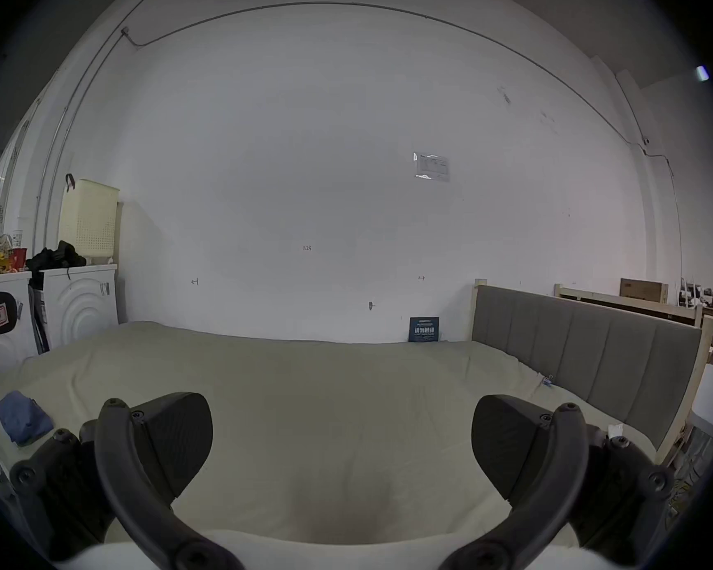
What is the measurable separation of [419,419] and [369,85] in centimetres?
166.6

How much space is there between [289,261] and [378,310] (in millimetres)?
523

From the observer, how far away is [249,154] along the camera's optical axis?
1066 millimetres

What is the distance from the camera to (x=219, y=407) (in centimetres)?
48.5

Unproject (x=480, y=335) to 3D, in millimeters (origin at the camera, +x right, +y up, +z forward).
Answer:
(649, -265, 1096)

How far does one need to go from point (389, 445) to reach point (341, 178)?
115.6 centimetres

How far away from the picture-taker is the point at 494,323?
0.996 m

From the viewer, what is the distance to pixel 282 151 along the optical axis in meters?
1.086

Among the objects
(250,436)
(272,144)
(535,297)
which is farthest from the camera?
(272,144)

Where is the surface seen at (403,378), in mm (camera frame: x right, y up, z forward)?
(166, -325, 767)

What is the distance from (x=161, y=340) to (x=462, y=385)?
128.9 cm

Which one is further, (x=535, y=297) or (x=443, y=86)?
(x=443, y=86)

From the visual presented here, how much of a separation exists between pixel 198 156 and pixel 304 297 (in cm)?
106.4

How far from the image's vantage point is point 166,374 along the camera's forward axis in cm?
56.5

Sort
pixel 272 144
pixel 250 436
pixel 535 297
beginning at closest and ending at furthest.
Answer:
1. pixel 250 436
2. pixel 535 297
3. pixel 272 144

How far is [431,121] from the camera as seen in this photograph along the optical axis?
3.772 feet

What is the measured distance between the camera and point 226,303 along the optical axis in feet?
3.696

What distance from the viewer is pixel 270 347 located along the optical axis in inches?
39.19

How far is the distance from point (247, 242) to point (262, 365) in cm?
65.1

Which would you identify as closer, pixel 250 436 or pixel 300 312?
pixel 250 436

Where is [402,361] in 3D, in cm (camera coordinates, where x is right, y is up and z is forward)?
(19.2, -31.5, 91.7)

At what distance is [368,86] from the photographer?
1.089m
